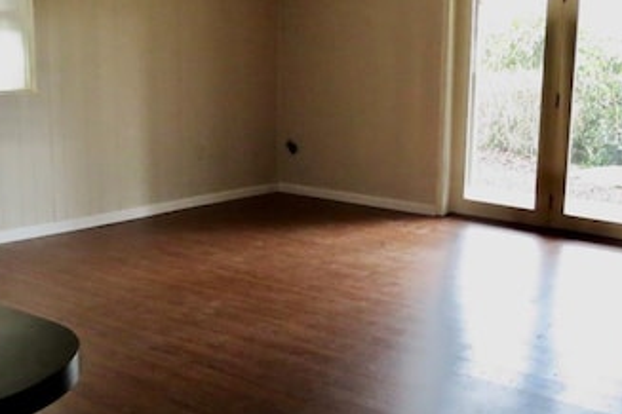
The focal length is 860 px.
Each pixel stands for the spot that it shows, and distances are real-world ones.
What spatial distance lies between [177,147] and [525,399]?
445 cm

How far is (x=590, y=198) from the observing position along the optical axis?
627 cm

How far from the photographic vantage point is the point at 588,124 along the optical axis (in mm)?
6154

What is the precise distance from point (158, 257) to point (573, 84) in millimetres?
3202

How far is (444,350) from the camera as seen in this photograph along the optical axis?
13.1 ft

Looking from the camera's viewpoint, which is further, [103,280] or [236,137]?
[236,137]

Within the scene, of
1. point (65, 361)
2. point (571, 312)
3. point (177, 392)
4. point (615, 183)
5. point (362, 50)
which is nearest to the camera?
point (65, 361)

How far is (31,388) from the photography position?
1.40m

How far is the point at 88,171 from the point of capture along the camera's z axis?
6.60m

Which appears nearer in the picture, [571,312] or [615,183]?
[571,312]

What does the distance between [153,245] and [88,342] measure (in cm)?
197

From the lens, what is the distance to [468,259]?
562 centimetres

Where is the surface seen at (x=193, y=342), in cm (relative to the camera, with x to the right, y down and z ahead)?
(-56, 65, 411)

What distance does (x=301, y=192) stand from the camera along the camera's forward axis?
26.2 feet

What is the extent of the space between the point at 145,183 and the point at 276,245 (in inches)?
60.6

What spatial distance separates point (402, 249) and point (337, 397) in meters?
2.55

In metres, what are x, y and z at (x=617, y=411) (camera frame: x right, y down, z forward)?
(1.22, 0.81, 3.32)

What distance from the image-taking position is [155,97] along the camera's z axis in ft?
22.9

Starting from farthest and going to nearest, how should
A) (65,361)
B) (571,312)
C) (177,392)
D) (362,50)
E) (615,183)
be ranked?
(362,50) > (615,183) > (571,312) > (177,392) > (65,361)

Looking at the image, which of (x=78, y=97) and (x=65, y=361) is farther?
(x=78, y=97)

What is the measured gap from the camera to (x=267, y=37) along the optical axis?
780 centimetres

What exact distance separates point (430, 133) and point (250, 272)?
2376 mm

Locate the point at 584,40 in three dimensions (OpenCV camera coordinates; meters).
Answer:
(1.98, -1.20, 6.09)
